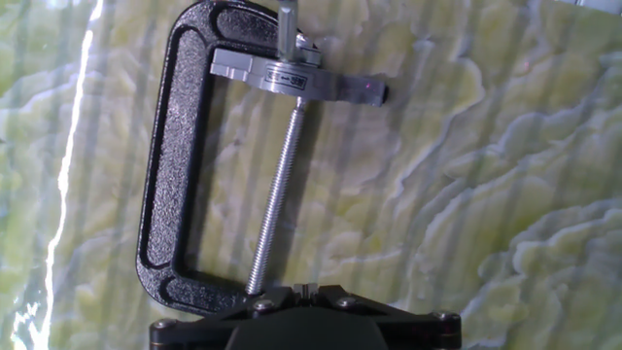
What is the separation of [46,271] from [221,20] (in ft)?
0.990

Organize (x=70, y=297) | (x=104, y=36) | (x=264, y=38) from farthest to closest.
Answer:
(x=70, y=297), (x=104, y=36), (x=264, y=38)

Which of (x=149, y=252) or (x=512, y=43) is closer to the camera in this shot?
(x=512, y=43)

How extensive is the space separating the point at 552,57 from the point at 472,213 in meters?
0.148

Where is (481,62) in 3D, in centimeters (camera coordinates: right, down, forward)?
(14.3, -9.3, 37.7)

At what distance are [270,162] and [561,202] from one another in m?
0.263

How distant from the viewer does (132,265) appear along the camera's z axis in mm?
431

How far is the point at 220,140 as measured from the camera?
40.4 cm

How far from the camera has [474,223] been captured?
40.1cm

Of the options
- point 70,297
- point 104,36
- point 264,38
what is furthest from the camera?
point 70,297

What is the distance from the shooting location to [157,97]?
15.47 inches

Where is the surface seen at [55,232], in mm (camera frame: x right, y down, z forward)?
(-251, 60, 430)

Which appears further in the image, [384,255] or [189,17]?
[384,255]

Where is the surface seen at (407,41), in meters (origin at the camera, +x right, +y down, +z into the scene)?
(0.081, -0.112, 0.378)

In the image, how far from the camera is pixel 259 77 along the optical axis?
0.311 metres

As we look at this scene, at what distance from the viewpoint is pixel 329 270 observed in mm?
420

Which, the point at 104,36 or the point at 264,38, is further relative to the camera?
the point at 104,36

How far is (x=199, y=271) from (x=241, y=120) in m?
0.153

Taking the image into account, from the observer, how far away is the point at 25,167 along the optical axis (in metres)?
0.420

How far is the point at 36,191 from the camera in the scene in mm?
423

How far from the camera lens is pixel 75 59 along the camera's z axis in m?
0.399

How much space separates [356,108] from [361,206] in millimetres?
90

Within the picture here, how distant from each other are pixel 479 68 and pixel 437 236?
0.504ft
